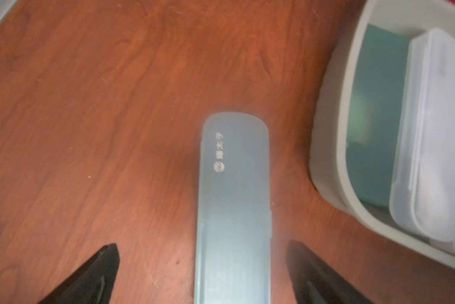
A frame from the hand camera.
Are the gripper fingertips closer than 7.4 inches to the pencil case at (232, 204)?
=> yes
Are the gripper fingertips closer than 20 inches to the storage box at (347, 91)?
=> yes
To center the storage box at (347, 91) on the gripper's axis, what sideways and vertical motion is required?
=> right 5.2 inches, up 2.1 inches
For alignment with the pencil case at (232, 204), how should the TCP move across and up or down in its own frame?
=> right 1.2 inches, down 1.9 inches
